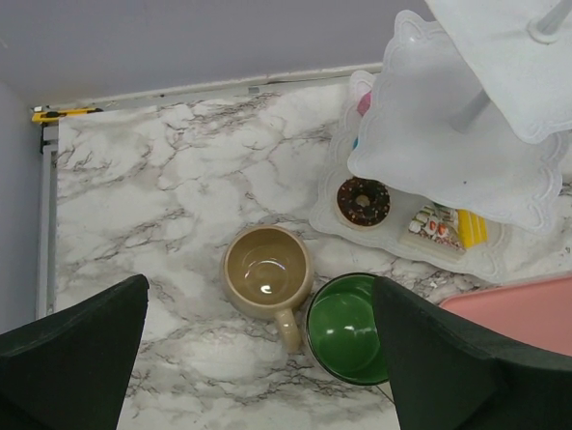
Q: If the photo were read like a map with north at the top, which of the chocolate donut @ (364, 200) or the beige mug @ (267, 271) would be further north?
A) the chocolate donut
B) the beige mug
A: A) the chocolate donut
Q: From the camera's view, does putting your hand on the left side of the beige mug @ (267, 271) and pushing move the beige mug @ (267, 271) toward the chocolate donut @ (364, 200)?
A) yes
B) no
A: A) yes
